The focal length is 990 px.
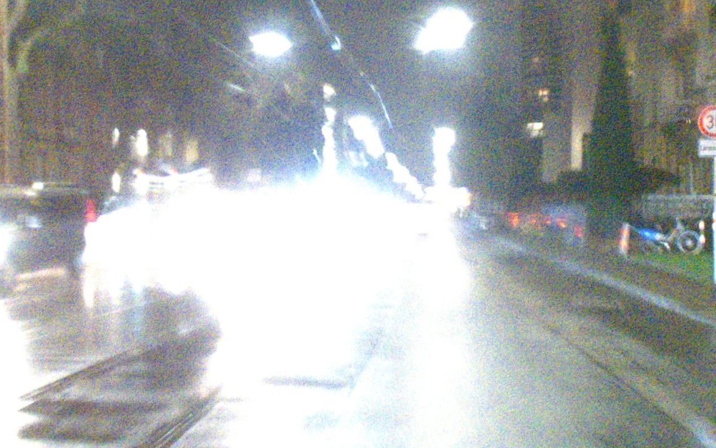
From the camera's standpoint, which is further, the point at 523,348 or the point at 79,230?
the point at 79,230

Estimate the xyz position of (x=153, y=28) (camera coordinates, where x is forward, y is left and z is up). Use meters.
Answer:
(37.16, 7.75, 7.06)

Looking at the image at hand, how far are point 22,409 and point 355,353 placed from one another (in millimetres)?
3883

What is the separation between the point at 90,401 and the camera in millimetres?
7646

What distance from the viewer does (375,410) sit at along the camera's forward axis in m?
7.75

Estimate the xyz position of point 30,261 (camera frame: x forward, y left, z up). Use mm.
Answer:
(16942, 5629, -615)

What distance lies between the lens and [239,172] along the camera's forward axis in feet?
184

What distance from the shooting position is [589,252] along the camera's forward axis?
3319cm

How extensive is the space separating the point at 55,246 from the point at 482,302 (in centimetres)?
796

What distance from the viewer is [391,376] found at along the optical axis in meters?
9.16

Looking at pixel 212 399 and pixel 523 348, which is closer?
pixel 212 399

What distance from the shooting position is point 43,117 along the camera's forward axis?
52.9 m

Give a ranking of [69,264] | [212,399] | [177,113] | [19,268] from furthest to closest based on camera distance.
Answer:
[177,113], [69,264], [19,268], [212,399]

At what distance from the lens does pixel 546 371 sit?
996 cm

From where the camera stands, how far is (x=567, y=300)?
17195 millimetres

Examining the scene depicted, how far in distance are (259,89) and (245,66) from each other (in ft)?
4.81

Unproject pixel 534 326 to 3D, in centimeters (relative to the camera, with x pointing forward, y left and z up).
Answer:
(1326, -236, -131)

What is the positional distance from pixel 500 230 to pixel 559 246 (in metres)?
20.7

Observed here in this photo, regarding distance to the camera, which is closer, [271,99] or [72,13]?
[72,13]

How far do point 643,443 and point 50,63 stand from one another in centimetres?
5108

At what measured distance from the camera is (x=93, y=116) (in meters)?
59.3

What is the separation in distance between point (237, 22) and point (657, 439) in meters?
30.6

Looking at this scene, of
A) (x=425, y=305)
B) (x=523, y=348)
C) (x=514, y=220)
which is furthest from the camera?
(x=514, y=220)
